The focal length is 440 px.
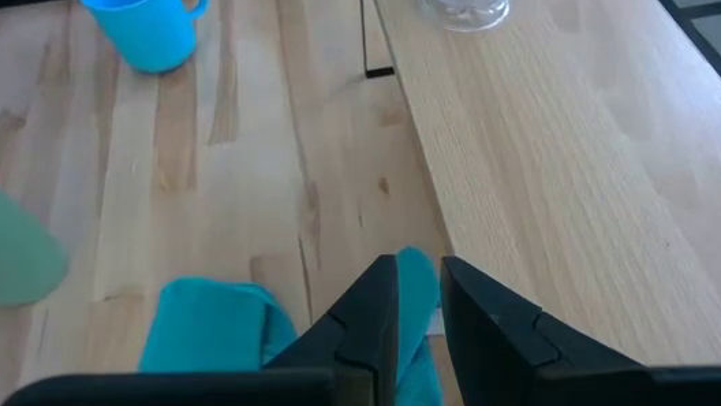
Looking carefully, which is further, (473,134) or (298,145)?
(298,145)

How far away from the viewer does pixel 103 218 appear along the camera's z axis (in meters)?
0.416

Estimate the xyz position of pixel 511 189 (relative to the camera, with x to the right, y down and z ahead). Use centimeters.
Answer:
(8.1, -0.7, 23.5)

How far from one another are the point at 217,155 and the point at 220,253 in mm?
106

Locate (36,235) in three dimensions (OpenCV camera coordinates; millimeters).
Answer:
(-252, 25, 359)

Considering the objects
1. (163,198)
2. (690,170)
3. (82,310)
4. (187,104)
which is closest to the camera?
(690,170)

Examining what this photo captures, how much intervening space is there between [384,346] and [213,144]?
16.47 inches

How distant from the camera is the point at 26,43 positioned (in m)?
0.541

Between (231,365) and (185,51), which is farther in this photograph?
(185,51)

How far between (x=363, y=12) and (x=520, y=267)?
0.417m

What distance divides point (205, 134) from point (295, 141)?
0.093m

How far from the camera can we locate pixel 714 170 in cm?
23.1

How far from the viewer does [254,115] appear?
46.4 cm

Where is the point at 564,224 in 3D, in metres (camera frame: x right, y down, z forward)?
(0.105, 0.011, 0.222)

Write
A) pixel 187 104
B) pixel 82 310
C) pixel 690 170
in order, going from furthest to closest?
1. pixel 187 104
2. pixel 82 310
3. pixel 690 170

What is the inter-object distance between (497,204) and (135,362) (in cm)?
29.6

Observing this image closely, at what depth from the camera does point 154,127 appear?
0.465 meters

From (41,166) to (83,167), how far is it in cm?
4.3

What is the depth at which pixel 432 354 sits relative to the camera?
0.325m

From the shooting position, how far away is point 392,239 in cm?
38.4

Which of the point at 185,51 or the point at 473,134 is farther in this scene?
the point at 185,51

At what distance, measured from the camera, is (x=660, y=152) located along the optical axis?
23.9cm

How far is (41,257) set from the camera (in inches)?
14.32
